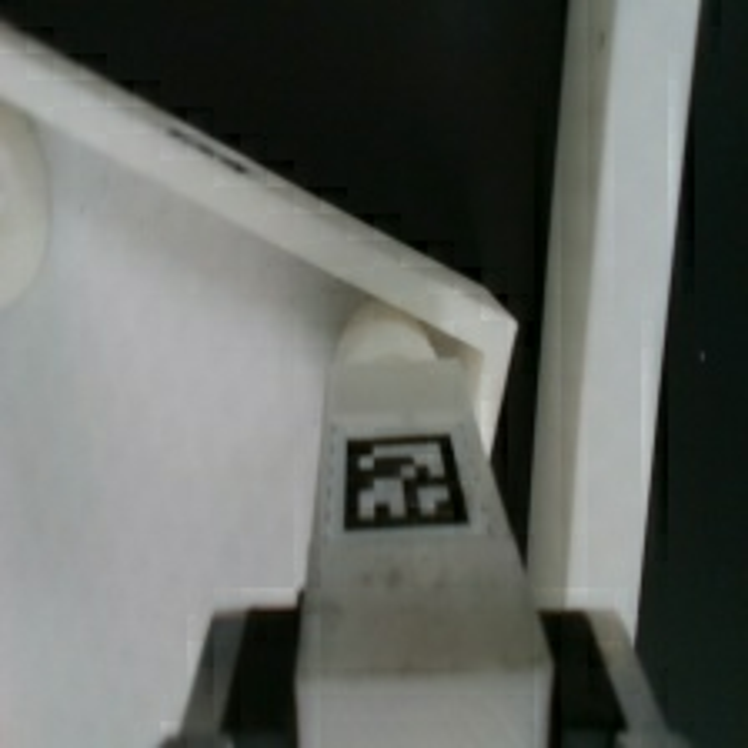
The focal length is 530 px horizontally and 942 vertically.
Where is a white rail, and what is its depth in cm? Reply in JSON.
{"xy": [602, 235], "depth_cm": 12.8}
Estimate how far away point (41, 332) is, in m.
0.15
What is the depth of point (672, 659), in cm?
17.7
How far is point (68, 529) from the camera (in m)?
0.16
